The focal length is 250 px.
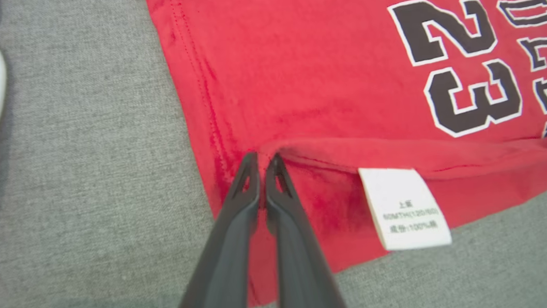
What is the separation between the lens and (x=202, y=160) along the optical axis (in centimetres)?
11.9

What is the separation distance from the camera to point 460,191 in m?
0.15

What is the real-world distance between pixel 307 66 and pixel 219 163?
76 mm

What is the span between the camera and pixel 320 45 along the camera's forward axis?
15.0cm

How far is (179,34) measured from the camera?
0.12 metres

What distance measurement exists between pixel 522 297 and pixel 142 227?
0.775ft

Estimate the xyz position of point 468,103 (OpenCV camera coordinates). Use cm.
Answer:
(12.2, -3.1, 16.2)

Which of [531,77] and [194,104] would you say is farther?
[531,77]

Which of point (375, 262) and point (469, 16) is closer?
point (375, 262)

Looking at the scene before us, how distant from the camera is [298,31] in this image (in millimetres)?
148

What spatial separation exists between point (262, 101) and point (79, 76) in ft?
0.30

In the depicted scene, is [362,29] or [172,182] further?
[362,29]

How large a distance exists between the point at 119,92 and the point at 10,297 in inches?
4.02

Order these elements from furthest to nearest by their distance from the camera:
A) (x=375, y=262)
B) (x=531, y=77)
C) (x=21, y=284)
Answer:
(x=531, y=77)
(x=375, y=262)
(x=21, y=284)

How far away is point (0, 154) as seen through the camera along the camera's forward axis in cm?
10.1

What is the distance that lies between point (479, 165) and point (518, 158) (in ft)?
0.11

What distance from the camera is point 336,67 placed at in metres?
0.15

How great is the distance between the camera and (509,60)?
17.7 centimetres

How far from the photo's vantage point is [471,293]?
15.4 centimetres

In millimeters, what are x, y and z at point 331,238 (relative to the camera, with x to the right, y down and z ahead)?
(29, 43, 132)

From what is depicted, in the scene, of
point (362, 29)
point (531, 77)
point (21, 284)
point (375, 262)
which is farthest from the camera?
point (531, 77)

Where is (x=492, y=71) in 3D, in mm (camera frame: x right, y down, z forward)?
(146, -55, 172)
